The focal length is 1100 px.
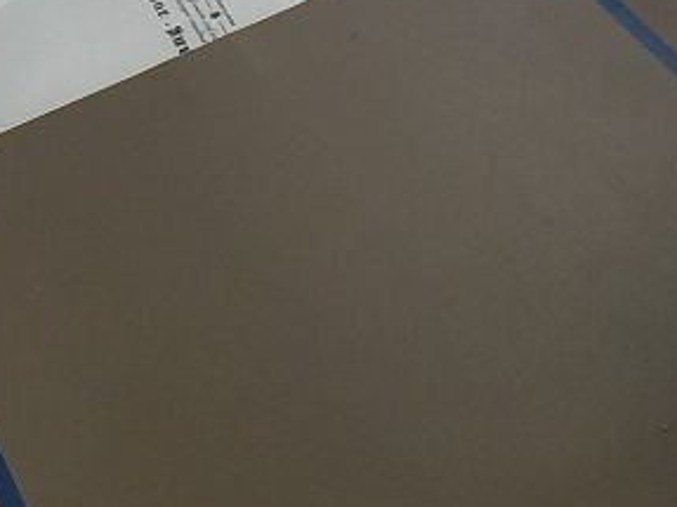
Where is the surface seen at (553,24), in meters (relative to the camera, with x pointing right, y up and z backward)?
(0.119, 0.126, -0.620)

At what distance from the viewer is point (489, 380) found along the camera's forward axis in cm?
48.9

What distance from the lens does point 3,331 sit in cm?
51.7

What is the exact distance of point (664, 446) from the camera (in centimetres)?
46.6

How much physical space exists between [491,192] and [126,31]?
1.125 feet

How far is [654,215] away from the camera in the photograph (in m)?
0.539

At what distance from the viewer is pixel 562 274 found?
0.521 metres

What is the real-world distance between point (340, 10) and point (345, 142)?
0.323ft

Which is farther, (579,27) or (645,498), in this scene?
(579,27)

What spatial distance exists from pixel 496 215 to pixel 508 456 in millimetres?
131

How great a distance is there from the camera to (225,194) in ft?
1.835

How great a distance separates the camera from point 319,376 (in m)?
0.495

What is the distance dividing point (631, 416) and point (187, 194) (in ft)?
0.798

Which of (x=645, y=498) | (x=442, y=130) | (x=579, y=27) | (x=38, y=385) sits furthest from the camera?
(x=579, y=27)

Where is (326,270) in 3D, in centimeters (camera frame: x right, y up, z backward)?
(-0.6, -0.8, -52.9)

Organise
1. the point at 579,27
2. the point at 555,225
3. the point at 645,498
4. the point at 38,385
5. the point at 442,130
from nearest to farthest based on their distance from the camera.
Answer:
the point at 645,498 < the point at 38,385 < the point at 555,225 < the point at 442,130 < the point at 579,27

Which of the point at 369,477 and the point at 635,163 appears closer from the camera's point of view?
the point at 369,477

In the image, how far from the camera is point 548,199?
0.549 metres

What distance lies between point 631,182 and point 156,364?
9.84 inches

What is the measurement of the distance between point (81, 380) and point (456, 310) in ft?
0.577

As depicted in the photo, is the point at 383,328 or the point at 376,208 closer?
the point at 383,328

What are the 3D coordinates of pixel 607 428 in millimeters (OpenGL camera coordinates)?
(117, -76, -473)

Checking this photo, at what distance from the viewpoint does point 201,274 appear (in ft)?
1.743
